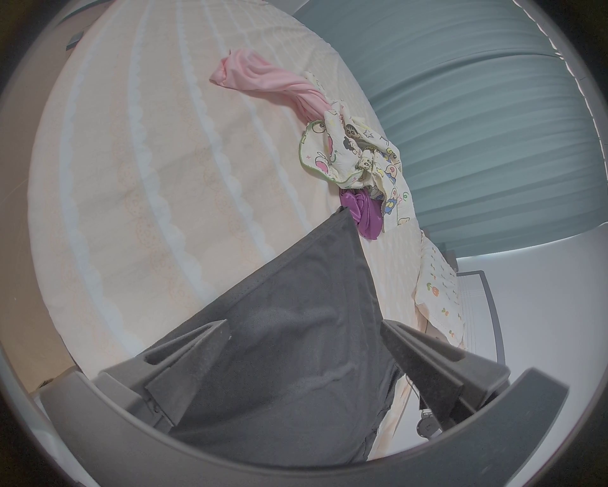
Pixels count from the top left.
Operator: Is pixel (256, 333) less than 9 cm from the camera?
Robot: no
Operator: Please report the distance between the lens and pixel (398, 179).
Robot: about 31 cm
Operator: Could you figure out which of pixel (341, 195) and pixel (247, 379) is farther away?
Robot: pixel (341, 195)
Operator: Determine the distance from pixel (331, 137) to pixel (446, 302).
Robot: about 86 cm
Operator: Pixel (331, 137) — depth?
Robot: about 25 cm
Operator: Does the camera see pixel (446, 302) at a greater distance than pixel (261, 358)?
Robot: yes
